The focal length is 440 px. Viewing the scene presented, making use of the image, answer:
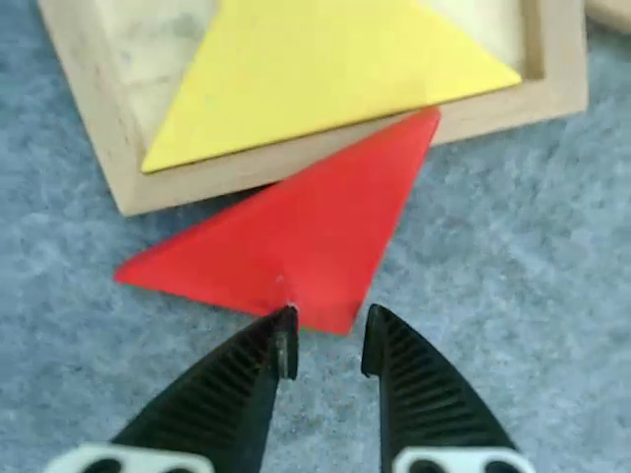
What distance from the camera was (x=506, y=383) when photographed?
5.64 inches

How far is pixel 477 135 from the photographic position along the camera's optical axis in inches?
4.42

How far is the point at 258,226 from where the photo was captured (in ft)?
0.370

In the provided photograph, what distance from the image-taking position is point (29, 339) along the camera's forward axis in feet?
0.449

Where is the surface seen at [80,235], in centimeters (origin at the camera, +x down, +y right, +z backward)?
(-0.1, -7.0, -12.7)

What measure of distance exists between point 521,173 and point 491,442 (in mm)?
74

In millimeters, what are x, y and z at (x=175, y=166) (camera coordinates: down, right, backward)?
(-18, -38, -112)

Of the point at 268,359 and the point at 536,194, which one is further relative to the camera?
the point at 536,194

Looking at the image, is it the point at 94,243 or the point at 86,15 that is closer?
the point at 86,15

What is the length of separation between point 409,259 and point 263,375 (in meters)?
0.055

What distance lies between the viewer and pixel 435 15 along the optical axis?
0.333 ft

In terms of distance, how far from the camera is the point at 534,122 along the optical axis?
0.119 metres

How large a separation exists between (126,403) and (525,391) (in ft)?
0.423

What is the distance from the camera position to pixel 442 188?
124 millimetres

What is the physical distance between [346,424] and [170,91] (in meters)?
0.115

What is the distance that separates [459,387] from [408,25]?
0.081 metres

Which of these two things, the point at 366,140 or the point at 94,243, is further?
the point at 94,243

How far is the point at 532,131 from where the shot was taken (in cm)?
12.0

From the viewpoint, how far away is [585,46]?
0.106 metres

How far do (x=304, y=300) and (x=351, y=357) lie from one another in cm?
2.8

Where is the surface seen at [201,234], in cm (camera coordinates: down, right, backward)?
(-0.1, -3.3, -11.4)
